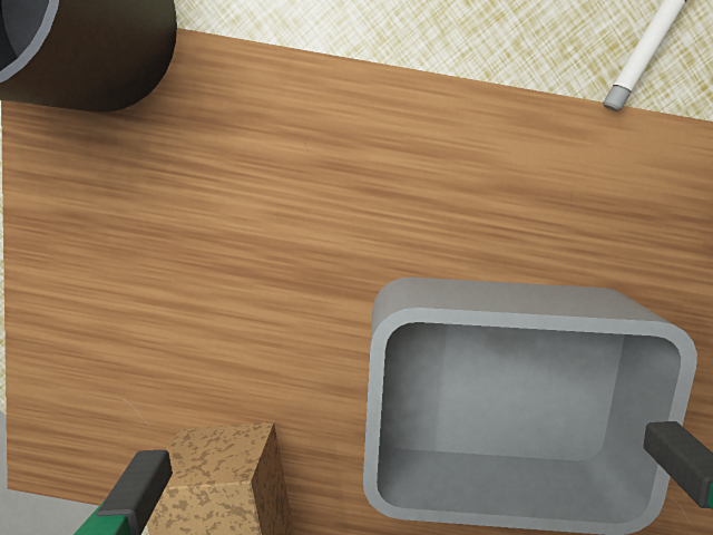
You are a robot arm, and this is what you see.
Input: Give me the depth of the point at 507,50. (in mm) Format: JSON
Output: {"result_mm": 223}
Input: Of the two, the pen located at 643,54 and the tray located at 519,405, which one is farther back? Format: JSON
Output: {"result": "tray"}
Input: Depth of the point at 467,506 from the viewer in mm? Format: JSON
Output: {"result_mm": 230}
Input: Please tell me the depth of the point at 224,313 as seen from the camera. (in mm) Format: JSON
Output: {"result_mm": 260}
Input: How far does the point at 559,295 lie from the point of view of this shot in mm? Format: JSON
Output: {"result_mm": 228}
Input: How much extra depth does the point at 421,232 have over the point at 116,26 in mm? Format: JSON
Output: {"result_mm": 65}
